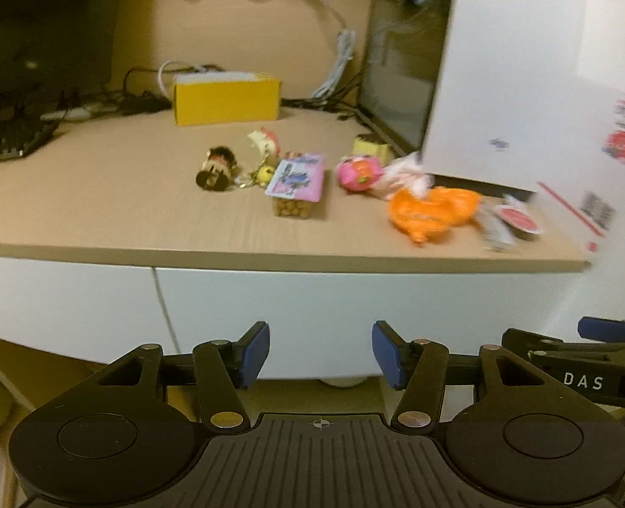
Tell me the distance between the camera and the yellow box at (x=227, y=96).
48.4 centimeters

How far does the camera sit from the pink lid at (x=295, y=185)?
27.2 centimeters

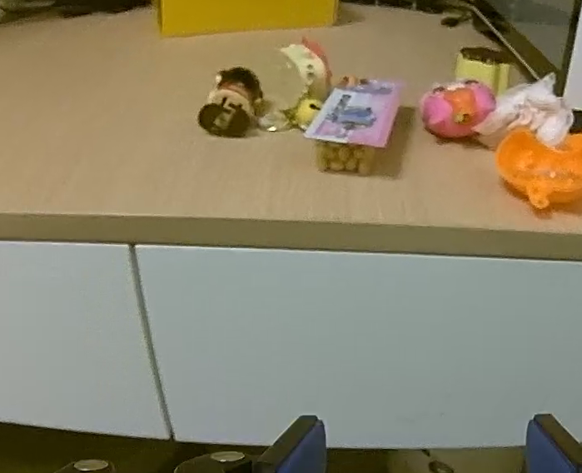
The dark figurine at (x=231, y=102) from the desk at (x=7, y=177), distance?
14.7 centimeters

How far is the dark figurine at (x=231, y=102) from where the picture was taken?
37.9 centimeters

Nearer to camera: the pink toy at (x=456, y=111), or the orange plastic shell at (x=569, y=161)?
the orange plastic shell

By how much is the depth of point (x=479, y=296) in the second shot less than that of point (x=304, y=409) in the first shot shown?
57.8 centimeters

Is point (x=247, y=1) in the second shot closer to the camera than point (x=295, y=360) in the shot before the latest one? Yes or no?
no

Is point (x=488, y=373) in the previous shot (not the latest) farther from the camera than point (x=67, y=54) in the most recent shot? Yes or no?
no

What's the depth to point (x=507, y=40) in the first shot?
24.8 centimeters

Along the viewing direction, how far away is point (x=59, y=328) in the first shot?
26.3 centimeters

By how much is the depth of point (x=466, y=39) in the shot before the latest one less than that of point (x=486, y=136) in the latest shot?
12.5 centimeters

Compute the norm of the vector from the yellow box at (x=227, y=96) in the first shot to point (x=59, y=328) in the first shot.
43.7 centimeters

